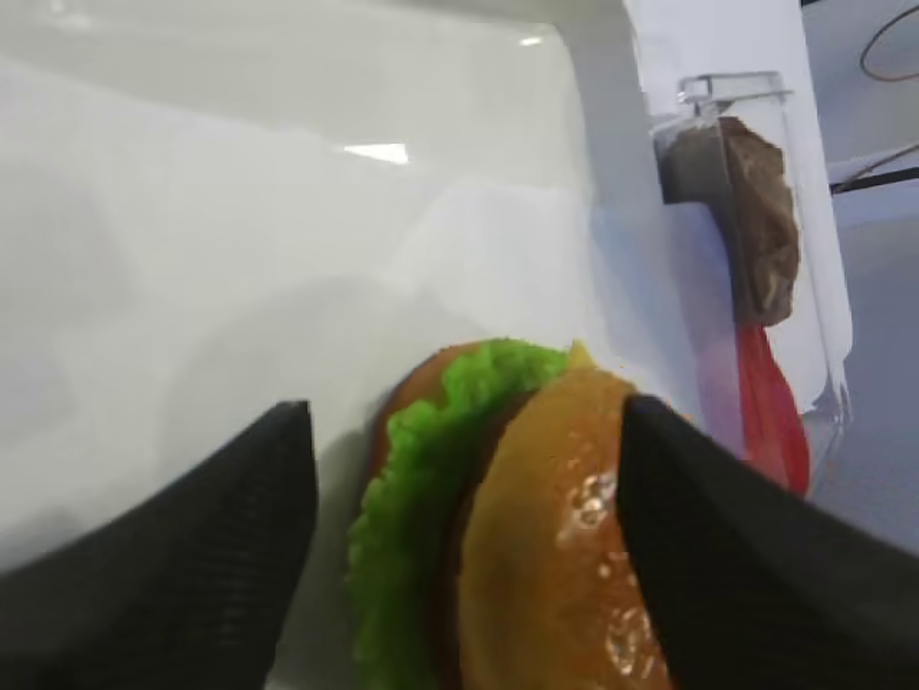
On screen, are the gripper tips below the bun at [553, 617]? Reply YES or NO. NO
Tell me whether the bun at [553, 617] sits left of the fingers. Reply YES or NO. NO
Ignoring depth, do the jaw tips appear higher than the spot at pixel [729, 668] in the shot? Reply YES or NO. YES
